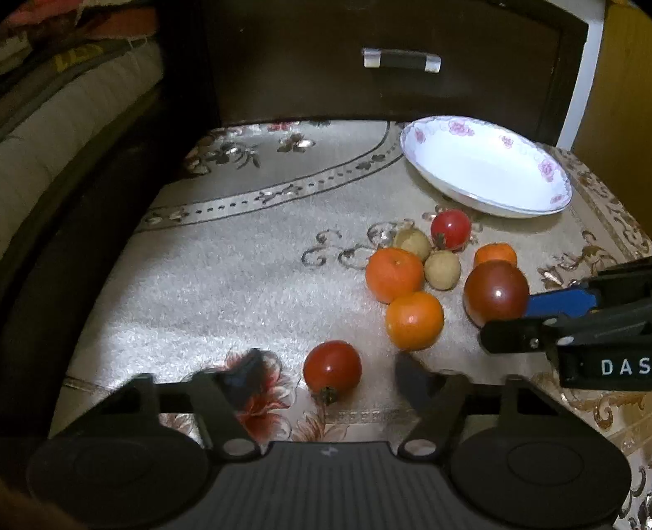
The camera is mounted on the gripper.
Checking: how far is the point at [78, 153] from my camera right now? about 6.9 in
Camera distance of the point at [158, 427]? about 2.3 in
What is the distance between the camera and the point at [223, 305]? about 7.2 in
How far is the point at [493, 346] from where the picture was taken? about 5.7 in
